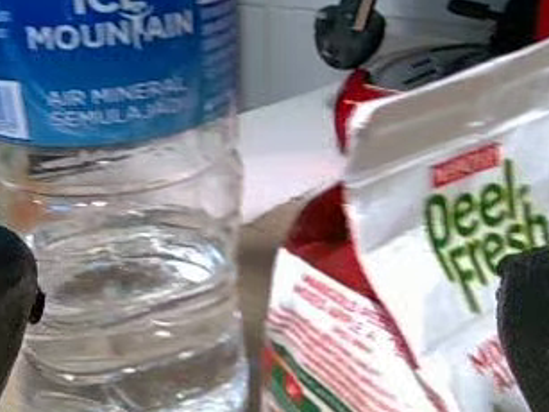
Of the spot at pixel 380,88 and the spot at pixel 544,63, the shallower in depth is the spot at pixel 544,63.
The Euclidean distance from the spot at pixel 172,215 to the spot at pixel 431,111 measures 2 inches.
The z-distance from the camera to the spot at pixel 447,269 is 6 inches.
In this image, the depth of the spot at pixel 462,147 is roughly 6 inches.
